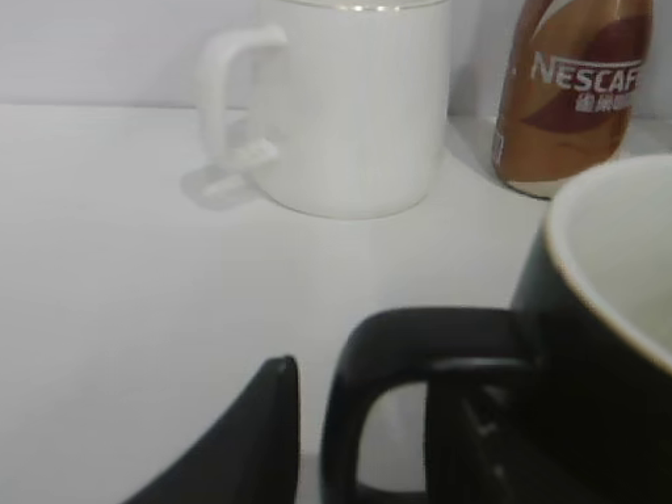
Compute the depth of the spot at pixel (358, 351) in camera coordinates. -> Looks like 103 millimeters.
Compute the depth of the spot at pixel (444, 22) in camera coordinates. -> Looks like 253 millimeters.
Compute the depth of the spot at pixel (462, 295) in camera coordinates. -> Looks like 227 millimeters.
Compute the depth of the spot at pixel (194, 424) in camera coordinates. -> Looks like 175 millimeters.
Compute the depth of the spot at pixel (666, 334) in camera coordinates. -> Looks like 134 millimeters.
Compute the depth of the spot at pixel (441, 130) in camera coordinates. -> Looks like 281 millimeters.
